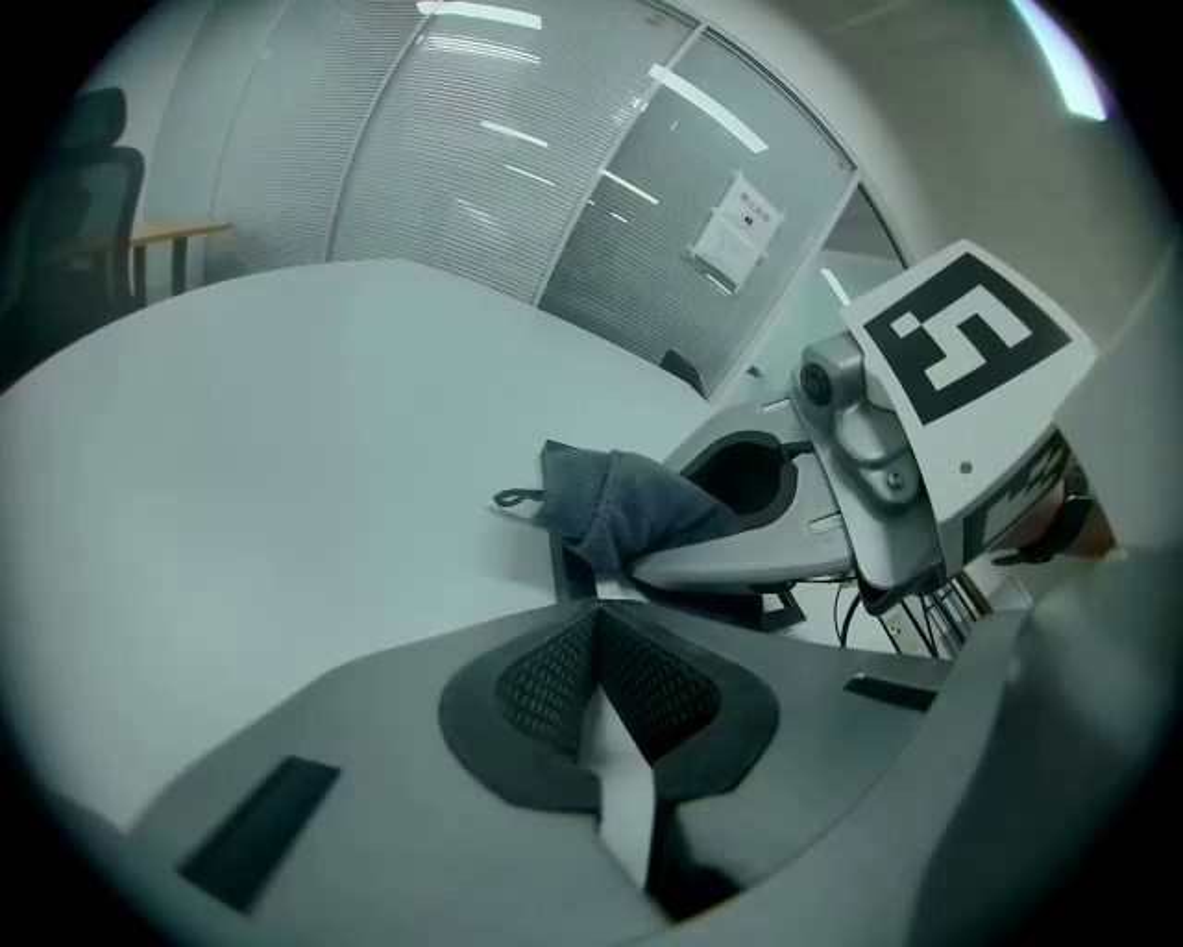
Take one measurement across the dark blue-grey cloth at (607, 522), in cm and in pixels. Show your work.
Physical span ≈ 5.2 cm
Opposite edges: (584, 558), (651, 458)
Span in pixels = √((651 − 584)² + (558 − 458)²) = 120 px
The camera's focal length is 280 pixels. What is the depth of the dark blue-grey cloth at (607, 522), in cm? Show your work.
Depth = focal length × physical span / span in pixels = 280 × 5.2 / 120 = 12.1 cm
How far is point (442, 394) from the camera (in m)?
0.195
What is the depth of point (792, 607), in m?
0.196
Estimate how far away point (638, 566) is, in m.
0.132
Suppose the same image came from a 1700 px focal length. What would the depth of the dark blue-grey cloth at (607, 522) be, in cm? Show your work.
Depth = focal length × physical span / span in pixels = 1700 × 5.2 / 120 = 73.7 cm
